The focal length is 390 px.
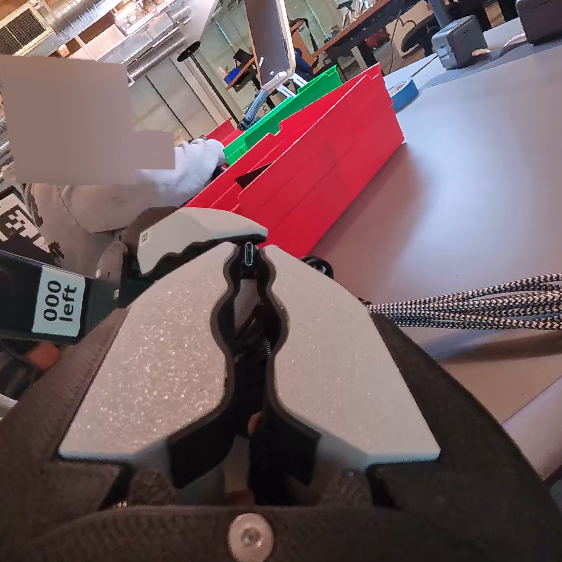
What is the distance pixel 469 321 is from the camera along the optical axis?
8.12 inches

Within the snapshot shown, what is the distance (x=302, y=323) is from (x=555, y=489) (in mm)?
123

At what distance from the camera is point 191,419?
6.9 centimetres

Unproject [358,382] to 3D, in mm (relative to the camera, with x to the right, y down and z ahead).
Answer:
(15, 20, 79)

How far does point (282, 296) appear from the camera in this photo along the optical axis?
0.101 m

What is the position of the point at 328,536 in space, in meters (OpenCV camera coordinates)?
(0.006, 0.033, 0.052)

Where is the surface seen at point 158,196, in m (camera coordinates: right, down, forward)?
(-0.274, -0.188, 0.832)

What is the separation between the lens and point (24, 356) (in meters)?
2.513

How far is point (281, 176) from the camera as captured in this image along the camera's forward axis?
1.295 feet

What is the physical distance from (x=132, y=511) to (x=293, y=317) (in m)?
0.053

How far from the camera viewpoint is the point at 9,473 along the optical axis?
0.058m

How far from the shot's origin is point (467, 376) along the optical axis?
0.202 m

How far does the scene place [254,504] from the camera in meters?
0.212

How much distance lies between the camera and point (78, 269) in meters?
0.908
